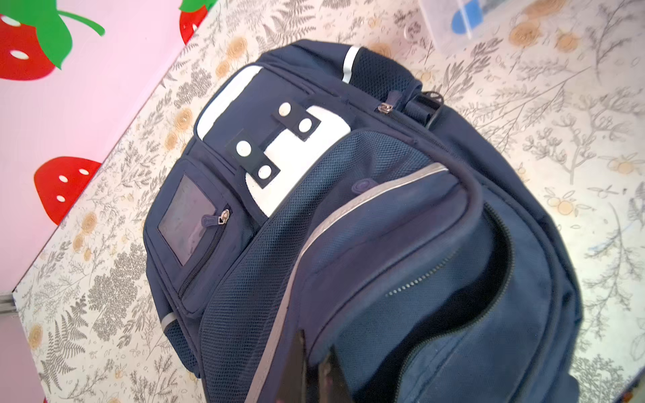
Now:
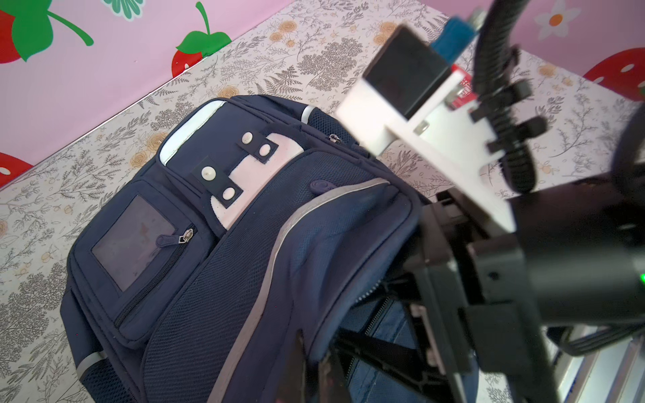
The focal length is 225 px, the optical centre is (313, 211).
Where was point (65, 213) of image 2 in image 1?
[129, 201]
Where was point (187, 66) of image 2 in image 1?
[195, 27]
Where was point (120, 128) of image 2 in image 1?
[151, 113]
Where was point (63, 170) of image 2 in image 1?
[119, 163]
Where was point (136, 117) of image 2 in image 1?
[161, 98]
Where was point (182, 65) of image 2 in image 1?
[190, 28]
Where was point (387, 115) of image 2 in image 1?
moved
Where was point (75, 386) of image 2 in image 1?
[164, 336]
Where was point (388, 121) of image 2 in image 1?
moved
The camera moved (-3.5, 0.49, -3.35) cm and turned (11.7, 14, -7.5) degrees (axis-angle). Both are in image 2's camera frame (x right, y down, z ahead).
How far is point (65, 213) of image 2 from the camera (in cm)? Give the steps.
Match in image 1: (129, 201)
Lens distortion: small
Corrected for the turn = (129, 201) rotated by (-11.7, -14, 7.5) degrees = (12, 216)
Shift in x = 12 - 65 = -53 px
Pixels from centre = 12 - 313 = -301 px
Depth = (focal length * move right - pixels from centre * move ahead) / shift = (225 * (-3.5) - (-301) * (-3.35)) / (-53) = (-787.5 - 1008.35) / (-53) = -1795.85 / (-53) = 33.9 cm
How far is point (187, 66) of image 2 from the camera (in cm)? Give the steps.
Match in image 1: (195, 27)
Lens distortion: small, but non-square pixels can throw off triangulation
Depth by eye: about 48.3 cm
